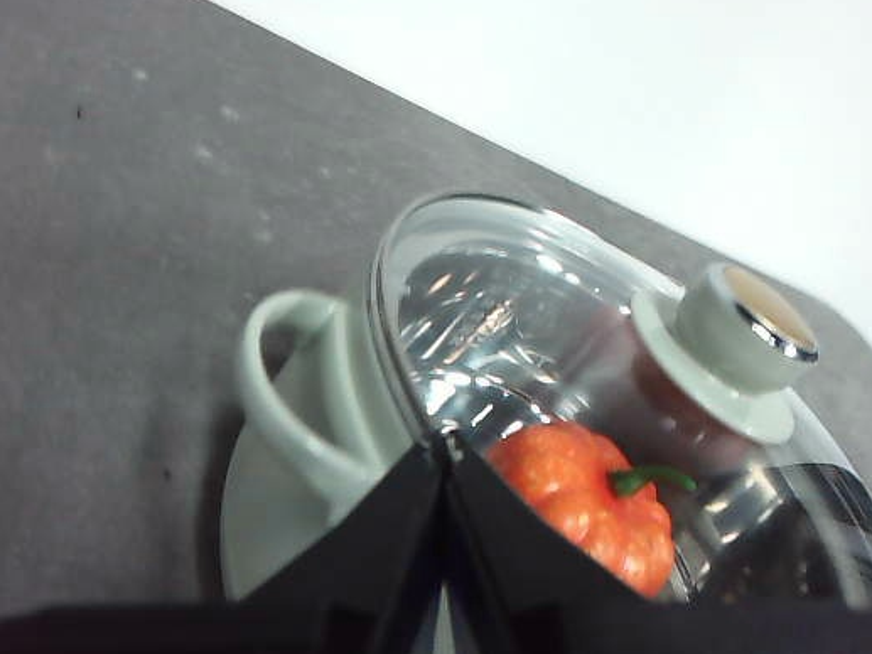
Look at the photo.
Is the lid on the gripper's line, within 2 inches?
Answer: no
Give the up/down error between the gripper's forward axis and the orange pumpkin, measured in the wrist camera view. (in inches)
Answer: That's 3.7 inches down, gripper frame.
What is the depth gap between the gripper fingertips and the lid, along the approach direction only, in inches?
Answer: Around 9.3 inches to go.
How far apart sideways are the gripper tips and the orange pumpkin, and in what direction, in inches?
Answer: Maybe 2.0 inches right.
